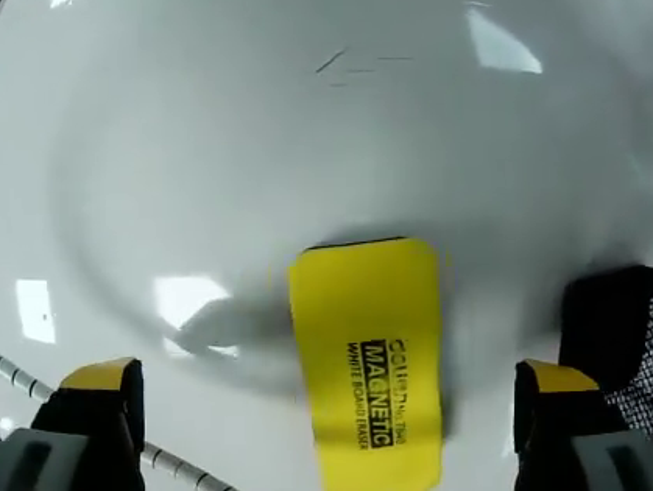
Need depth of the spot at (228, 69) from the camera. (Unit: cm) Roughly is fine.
13cm
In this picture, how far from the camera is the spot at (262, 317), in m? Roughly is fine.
0.13m
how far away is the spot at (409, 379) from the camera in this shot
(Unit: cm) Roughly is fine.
11cm
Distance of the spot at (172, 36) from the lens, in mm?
130mm
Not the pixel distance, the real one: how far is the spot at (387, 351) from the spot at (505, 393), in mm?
80mm
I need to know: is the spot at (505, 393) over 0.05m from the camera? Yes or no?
yes
